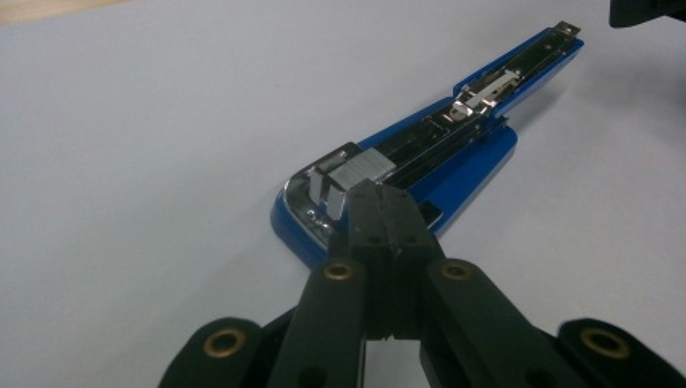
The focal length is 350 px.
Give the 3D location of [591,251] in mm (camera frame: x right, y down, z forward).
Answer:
(112, 26, 158)

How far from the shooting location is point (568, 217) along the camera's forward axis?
0.169 m

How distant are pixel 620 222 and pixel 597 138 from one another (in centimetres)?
6.8

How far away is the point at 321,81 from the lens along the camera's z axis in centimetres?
21.7

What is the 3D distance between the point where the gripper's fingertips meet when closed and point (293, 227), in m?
0.036

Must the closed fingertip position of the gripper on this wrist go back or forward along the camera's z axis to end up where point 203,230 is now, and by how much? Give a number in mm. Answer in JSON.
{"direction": "forward", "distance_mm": 27}

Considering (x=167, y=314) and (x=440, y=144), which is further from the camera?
(x=440, y=144)

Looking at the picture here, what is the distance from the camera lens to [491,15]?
1.042ft

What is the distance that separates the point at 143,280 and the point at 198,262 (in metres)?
0.019

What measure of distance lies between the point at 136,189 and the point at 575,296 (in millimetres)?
188

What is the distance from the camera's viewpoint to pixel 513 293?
0.139 meters

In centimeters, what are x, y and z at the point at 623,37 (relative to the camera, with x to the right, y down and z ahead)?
(25.9, -14.4, 32.1)

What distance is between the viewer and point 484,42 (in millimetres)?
279

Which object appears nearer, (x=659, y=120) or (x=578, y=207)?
(x=578, y=207)

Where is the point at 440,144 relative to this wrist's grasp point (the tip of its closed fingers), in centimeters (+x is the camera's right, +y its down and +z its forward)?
(3.2, -2.8, 3.5)

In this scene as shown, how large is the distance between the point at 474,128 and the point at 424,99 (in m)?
0.062

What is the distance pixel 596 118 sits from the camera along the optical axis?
22.8 centimetres

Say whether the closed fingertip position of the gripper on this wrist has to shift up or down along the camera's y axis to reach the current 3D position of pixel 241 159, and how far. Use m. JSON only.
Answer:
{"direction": "up", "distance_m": 0.024}

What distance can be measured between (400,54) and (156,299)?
217 mm

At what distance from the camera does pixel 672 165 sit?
20.6 cm

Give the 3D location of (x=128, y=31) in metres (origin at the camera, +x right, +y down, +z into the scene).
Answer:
(-0.140, -0.106, 0.227)

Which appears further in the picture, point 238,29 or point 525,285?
point 238,29

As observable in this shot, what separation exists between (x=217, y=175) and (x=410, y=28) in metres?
0.205

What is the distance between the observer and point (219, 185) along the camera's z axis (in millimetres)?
156

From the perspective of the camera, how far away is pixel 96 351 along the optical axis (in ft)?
0.356

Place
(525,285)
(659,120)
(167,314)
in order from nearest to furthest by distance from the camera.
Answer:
1. (167,314)
2. (525,285)
3. (659,120)

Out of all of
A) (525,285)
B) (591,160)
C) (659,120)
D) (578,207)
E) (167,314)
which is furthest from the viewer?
(659,120)
